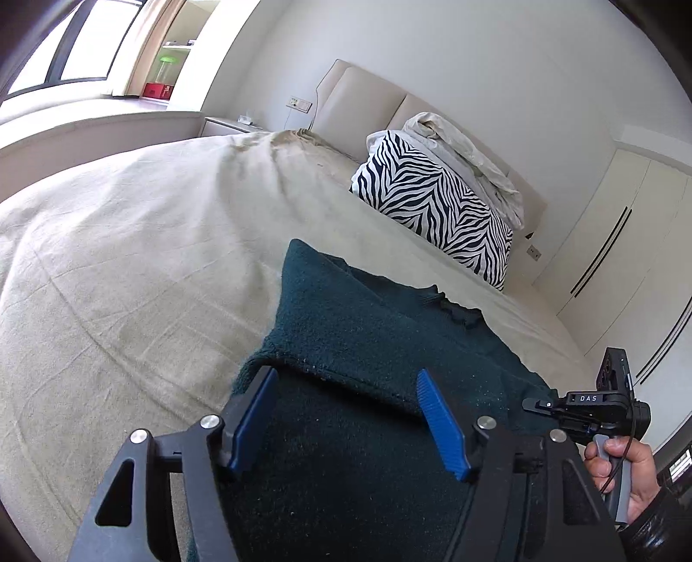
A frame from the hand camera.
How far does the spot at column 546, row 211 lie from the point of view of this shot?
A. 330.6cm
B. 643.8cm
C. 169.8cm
C.
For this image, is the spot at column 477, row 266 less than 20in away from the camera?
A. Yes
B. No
B.
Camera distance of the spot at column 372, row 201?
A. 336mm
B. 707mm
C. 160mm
B.
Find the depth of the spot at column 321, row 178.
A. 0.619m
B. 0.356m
A.
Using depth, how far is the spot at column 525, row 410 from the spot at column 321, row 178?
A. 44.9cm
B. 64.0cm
B.
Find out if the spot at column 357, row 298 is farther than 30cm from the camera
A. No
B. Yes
A.
